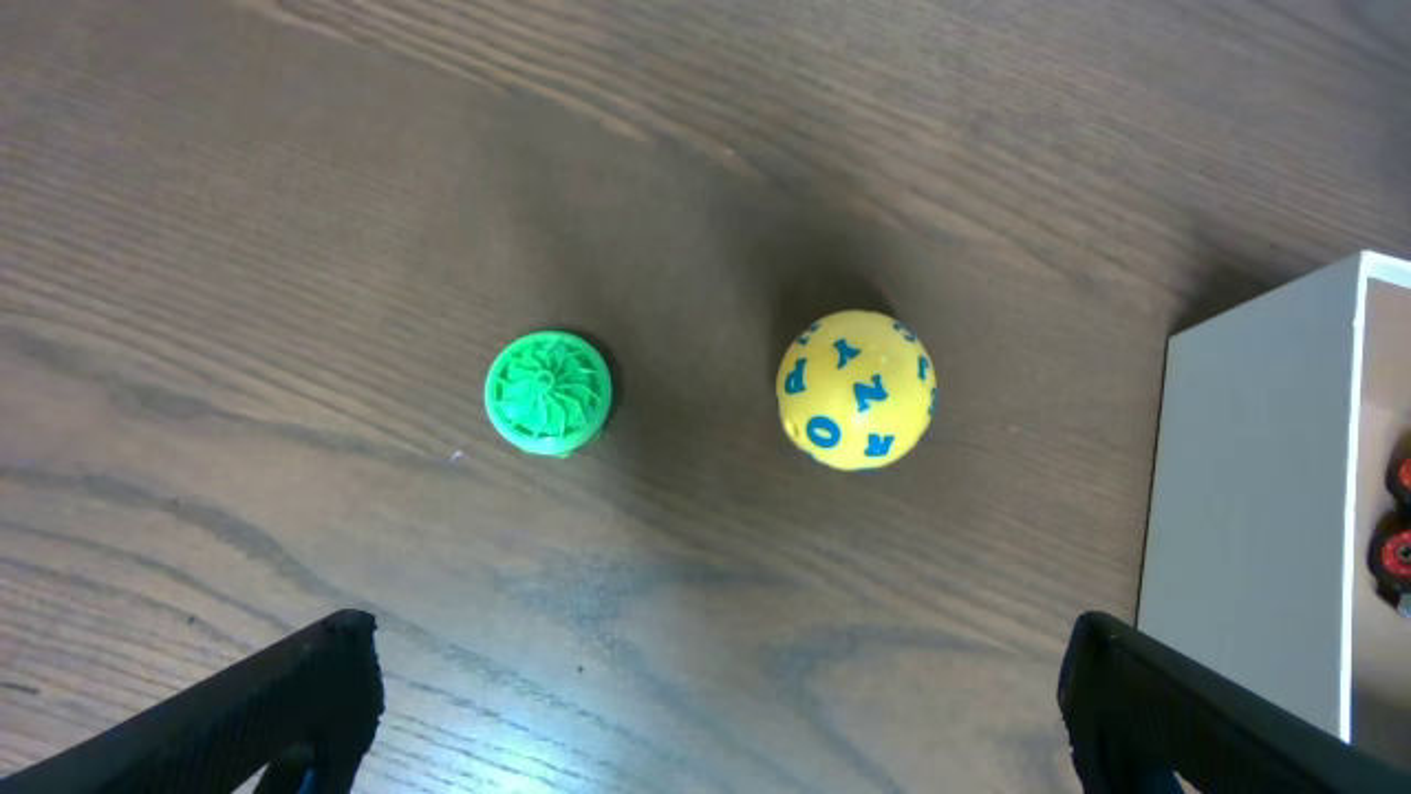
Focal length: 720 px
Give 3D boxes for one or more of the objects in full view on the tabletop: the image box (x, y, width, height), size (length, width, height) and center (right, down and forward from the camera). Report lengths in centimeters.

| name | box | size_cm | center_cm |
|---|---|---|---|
| yellow ball | [776, 311, 161, 159] | [5.8, 5.6, 6.6] | [5.6, 0.3, 29.7] |

